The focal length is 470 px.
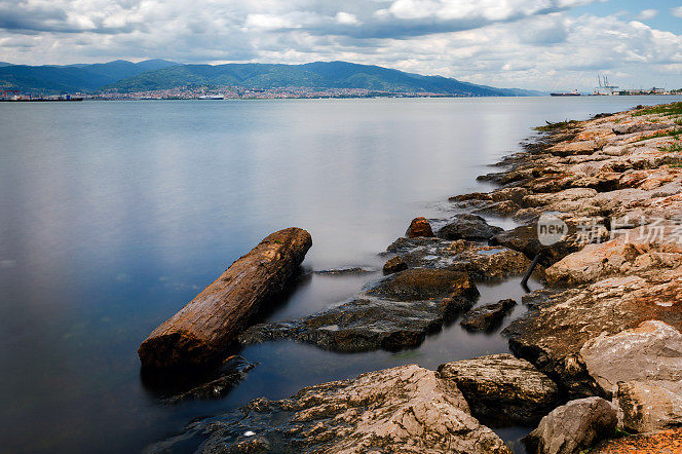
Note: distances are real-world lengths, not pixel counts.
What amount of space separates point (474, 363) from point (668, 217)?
7229 mm

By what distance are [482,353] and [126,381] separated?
22.2ft

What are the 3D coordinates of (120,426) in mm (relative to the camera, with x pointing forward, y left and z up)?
(7583, 3521, -3203)

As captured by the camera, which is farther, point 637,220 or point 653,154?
point 653,154

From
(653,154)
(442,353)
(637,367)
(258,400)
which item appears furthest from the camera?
(653,154)

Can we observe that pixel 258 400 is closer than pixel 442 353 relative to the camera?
Yes

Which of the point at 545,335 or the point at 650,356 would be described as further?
the point at 545,335

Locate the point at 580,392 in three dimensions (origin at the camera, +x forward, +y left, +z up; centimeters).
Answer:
(677, -353, -244)

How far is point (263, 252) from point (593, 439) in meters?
9.10

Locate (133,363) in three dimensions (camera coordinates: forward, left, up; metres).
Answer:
(9.47, 4.15, -2.73)

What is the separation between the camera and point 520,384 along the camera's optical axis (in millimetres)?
7065

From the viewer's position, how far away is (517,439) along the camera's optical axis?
658 cm

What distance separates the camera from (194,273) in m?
14.8

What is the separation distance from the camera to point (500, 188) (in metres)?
25.8

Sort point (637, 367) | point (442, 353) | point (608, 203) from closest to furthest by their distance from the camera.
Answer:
point (637, 367), point (442, 353), point (608, 203)

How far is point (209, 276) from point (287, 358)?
20.4 feet

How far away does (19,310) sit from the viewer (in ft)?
39.8

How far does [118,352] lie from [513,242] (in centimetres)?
1104

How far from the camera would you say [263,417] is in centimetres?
697

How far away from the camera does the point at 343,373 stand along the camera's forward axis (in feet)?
28.3

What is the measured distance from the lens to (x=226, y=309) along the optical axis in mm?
9892

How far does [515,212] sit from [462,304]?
10.4 metres

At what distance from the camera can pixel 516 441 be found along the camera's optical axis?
21.5 feet
